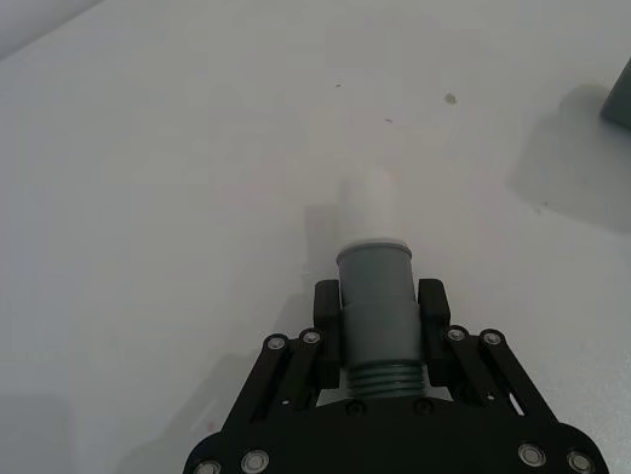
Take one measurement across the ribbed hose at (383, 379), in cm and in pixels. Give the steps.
True size ≈ 2.1 cm
Endpoints: (349, 381), (423, 378)
Size in the image = √((423 - 349)² + (381 - 378)²) = 74 px
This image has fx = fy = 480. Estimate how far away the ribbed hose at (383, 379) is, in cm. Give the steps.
Depth = focal length × true size / size in the image = 480 × 2.1 / 74 = 13.6 cm
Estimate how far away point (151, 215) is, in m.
0.16
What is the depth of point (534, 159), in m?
0.18
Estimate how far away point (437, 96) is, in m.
0.18
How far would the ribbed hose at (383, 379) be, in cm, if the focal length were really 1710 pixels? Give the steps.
Depth = focal length × true size / size in the image = 1710 × 2.1 / 74 = 48.5 cm
